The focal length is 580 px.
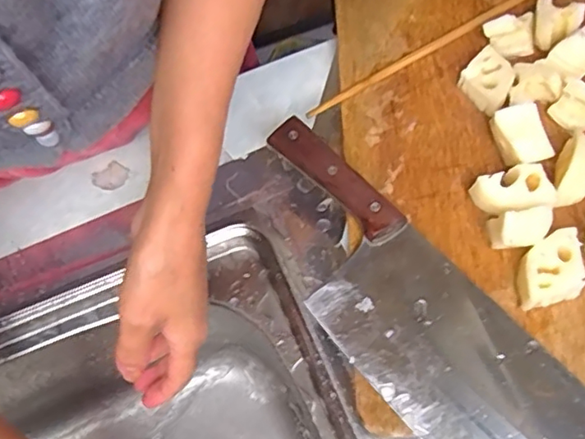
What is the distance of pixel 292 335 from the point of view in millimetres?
429

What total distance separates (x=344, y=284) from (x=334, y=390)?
0.07 m

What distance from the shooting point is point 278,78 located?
52.2 centimetres

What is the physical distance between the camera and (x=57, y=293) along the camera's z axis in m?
0.45

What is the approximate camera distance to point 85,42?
0.965 ft

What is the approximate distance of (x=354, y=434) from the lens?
37.8 centimetres

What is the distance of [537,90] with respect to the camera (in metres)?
0.44

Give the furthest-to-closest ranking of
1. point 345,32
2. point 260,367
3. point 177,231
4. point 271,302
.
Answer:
1. point 260,367
2. point 345,32
3. point 271,302
4. point 177,231

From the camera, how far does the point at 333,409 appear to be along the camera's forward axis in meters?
0.39

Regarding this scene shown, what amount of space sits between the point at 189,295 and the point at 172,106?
0.11 metres

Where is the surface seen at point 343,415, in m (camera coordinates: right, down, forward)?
(0.035, 0.133, 0.386)

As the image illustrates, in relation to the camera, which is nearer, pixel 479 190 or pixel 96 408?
pixel 479 190

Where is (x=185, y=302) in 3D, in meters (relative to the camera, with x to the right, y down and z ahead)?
(-0.066, 0.052, 0.360)

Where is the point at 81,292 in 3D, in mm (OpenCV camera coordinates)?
(-160, 56, 447)

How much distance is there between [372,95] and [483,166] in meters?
0.10

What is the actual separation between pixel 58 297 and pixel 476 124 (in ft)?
1.14

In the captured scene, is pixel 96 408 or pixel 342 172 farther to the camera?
pixel 96 408

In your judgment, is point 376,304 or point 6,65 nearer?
point 6,65

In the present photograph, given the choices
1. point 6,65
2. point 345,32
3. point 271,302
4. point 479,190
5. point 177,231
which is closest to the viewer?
point 6,65

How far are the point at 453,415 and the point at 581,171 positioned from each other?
192mm

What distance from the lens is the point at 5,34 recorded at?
247 mm

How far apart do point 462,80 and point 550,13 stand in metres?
0.09

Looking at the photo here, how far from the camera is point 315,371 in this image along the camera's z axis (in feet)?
1.33
